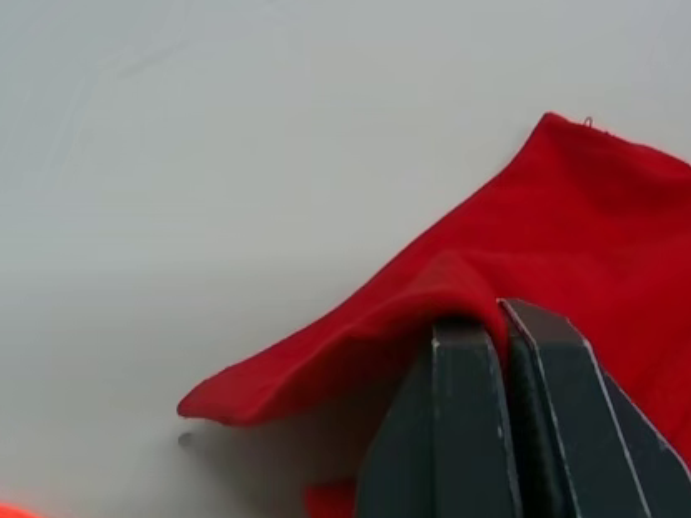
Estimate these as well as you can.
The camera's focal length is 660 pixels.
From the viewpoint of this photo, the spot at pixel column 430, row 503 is 6 centimeters away.
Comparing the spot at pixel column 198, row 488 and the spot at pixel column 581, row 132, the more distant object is the spot at pixel column 581, row 132.
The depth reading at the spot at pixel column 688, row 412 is 11 centimeters.
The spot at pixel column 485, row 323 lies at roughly 8 centimeters from the camera.
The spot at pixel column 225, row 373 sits 13 centimeters from the camera.
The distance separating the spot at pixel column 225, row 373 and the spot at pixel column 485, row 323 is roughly 7 centimeters.
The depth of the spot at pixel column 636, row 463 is 6 centimeters.
